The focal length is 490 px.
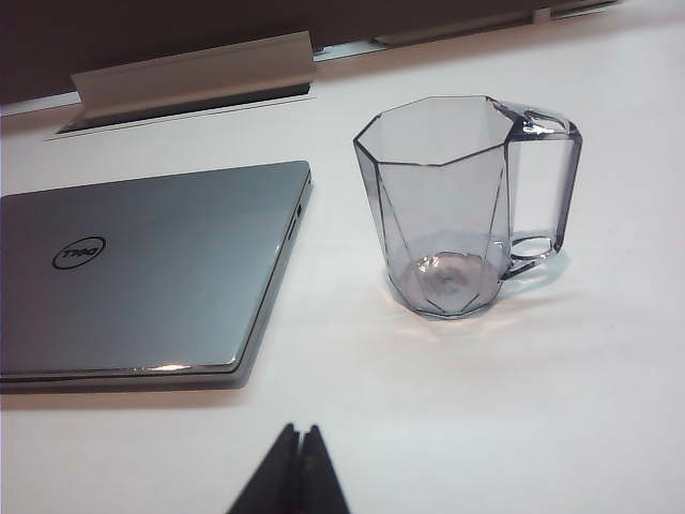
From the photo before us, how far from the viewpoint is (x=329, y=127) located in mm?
525

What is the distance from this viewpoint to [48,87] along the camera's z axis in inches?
30.60

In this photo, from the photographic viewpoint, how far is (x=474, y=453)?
21.1 cm

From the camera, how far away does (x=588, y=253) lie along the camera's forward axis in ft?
0.975

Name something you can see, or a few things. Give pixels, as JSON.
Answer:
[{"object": "water cup", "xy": [461, 203]}]

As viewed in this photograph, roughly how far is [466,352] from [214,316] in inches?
5.65

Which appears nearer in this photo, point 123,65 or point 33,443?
point 33,443

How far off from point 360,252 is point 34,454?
0.721ft

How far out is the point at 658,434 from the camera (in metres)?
0.203

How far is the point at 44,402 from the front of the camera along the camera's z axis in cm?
28.3

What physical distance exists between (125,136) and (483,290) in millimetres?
537

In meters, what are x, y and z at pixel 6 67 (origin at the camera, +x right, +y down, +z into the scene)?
(-0.534, -0.293, 0.759)

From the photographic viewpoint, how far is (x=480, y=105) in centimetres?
25.4

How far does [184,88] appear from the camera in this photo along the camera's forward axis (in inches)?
28.49

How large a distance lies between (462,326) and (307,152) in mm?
279

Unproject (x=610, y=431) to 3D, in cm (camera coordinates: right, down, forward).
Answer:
(11.2, 7.5, 20.8)

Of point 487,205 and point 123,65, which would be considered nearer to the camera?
point 487,205

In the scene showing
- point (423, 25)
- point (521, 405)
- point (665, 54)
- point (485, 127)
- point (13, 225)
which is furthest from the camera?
point (423, 25)
